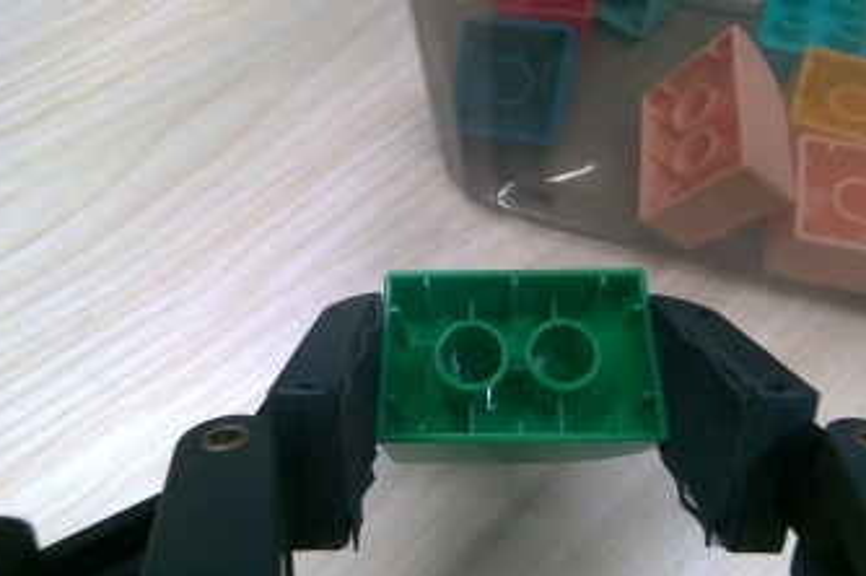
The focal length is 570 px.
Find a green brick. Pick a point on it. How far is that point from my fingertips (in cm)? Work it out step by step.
Where the fingertips would meet: at (514, 348), depth: about 11.4 cm
Green brick: at (519, 367), depth: about 8.7 cm
Forward = object depth - fingertip depth = 8.7 - 11.4 = -2.7 cm
Right of the fingertips: about -0.1 cm
Down from the fingertips: about 0.1 cm
Straight-line distance = sqrt(forward^2 + right^2 + down^2) = sqrt((-2.7)^2 + (-0.1)^2 + 0.1^2) = 2.7 cm
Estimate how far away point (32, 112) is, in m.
0.197
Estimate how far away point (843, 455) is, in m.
0.063
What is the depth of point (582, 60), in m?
0.200
